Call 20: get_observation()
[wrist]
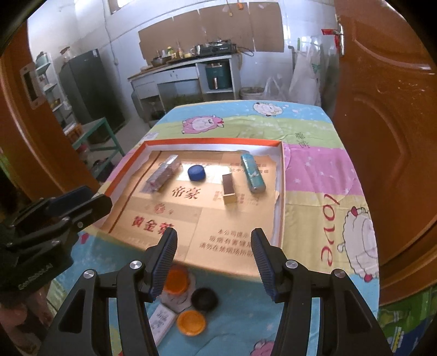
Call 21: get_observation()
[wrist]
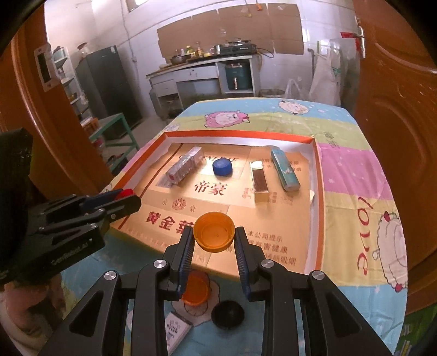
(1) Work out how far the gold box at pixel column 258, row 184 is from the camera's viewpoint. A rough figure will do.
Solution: Close to 20 centimeters.
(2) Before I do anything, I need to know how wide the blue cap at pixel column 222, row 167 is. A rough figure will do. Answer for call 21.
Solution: 3 centimeters or so.
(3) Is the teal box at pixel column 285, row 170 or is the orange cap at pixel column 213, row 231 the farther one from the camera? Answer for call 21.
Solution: The more distant is the teal box.
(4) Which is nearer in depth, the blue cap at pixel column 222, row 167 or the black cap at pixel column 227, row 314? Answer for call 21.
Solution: The black cap, I think.
